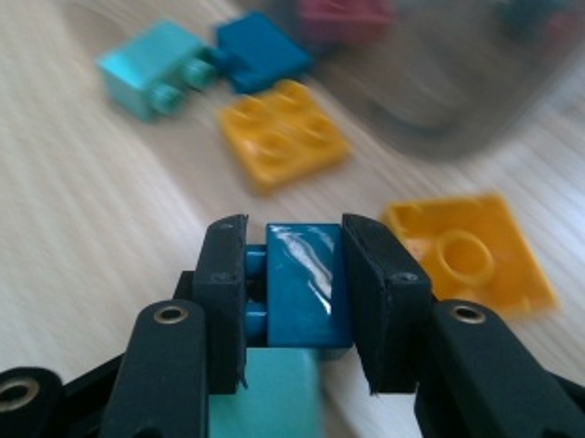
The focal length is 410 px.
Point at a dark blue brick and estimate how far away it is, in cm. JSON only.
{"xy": [309, 282], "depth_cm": 8.1}
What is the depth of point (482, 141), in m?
0.14
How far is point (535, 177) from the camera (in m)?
0.14
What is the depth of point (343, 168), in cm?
13.4
